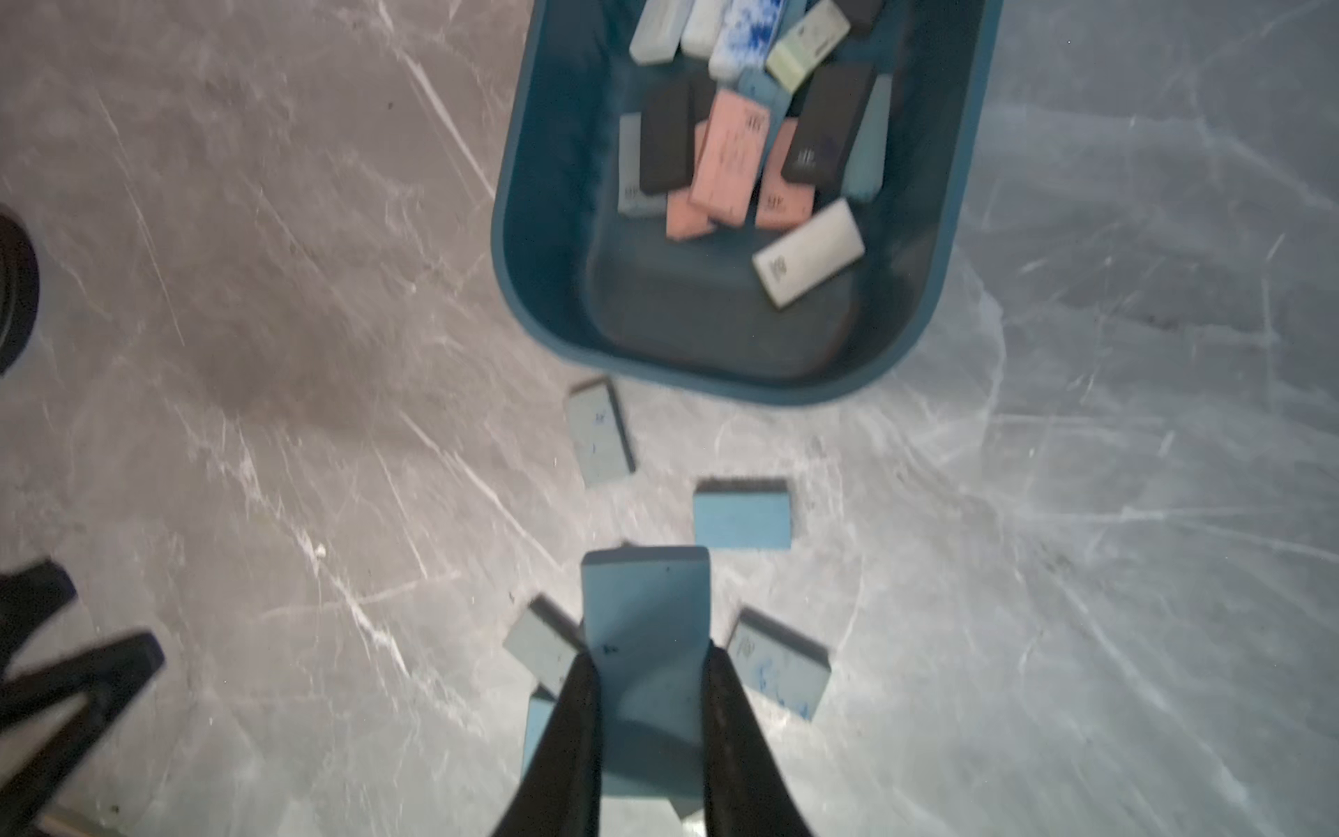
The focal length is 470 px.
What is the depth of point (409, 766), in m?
0.258
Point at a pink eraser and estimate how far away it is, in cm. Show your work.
Location: (736, 126)
Opposite edges: (701, 150), (760, 166)
Size in pixels = √((760 − 701)² + (166 − 150)²) = 61 px
Real size ≈ 2.5 cm
Depth = focal length × real size / size in pixels = 470 × 2.5 / 61 = 19.3 cm
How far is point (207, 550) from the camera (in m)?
0.291
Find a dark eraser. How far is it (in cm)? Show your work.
Location: (839, 88)
Opposite edges: (801, 113), (857, 131)
Size in pixels = √((857 − 801)² + (131 − 113)²) = 59 px
Real size ≈ 2.5 cm
Depth = focal length × real size / size in pixels = 470 × 2.5 / 59 = 19.9 cm
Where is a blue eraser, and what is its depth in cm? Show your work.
Location: (736, 518)
Opposite edges: (694, 519), (790, 519)
Size in pixels = 790 − 694 = 96 px
Real size ≈ 4.4 cm
Depth = focal length × real size / size in pixels = 470 × 4.4 / 96 = 21.5 cm
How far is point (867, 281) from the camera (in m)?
0.209
